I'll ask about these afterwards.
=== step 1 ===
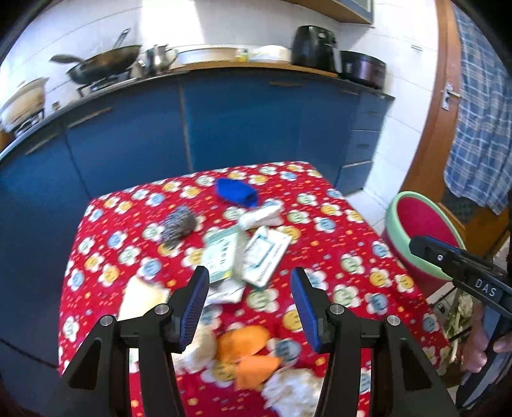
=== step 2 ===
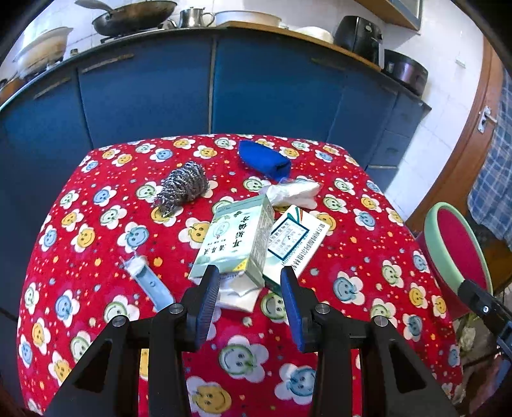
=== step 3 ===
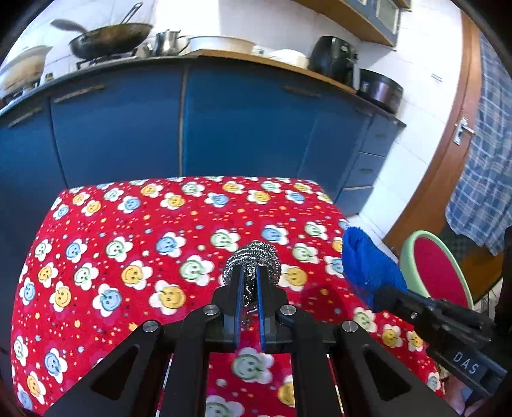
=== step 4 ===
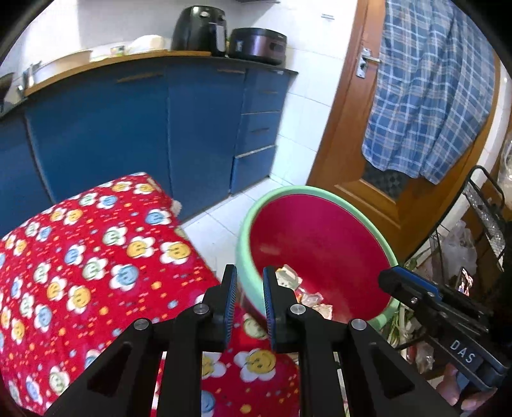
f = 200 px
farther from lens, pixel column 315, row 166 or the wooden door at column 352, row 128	pixel column 315, row 166
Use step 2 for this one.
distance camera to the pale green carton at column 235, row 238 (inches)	6
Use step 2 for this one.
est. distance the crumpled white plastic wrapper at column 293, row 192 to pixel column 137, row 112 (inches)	19
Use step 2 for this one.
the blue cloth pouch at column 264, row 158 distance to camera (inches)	10
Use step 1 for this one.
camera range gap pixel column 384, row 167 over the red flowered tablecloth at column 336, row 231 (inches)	32
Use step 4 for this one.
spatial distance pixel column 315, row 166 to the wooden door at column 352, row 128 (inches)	13
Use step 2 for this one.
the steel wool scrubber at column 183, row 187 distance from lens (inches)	8
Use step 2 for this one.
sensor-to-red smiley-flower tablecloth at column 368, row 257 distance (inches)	8
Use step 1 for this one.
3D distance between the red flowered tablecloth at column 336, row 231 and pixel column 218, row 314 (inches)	9
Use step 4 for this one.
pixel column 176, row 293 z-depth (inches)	8
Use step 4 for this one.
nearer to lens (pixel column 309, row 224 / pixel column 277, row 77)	pixel column 309, row 224
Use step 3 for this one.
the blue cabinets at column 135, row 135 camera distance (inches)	17
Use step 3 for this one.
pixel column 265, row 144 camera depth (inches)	25
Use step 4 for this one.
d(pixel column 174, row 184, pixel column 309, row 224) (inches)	25
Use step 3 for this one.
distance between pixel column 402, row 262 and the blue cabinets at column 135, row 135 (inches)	26
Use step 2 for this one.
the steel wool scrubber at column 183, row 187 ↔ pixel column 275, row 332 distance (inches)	7
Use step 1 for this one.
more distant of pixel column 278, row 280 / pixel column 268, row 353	pixel column 278, row 280
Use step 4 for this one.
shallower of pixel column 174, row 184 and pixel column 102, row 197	pixel column 102, row 197
